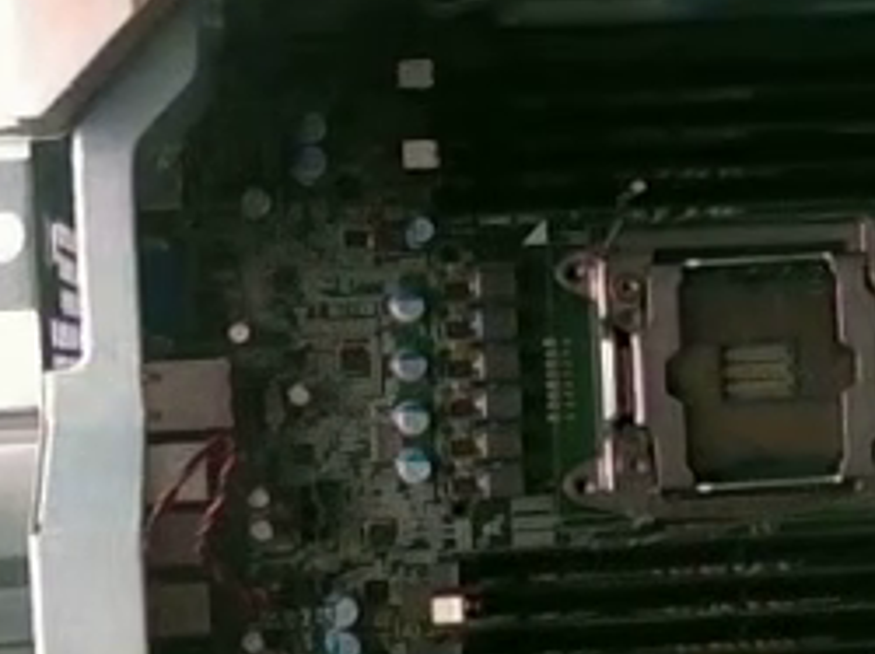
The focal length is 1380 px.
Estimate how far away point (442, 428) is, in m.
0.358
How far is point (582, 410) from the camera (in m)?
0.359
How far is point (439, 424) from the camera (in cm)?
35.7
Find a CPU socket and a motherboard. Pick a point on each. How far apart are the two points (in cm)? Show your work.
CPU socket: pixel (754, 347), depth ≈ 35.8 cm
Motherboard: pixel (708, 526), depth ≈ 35.9 cm
Gap across the image ≈ 4.8 cm
Depth gap = 35.9 - 35.8 = 0.1 cm
Total distance = √(gap across the image² + depth gap²) = √(4.8² + 0.1²) = 4.8 cm
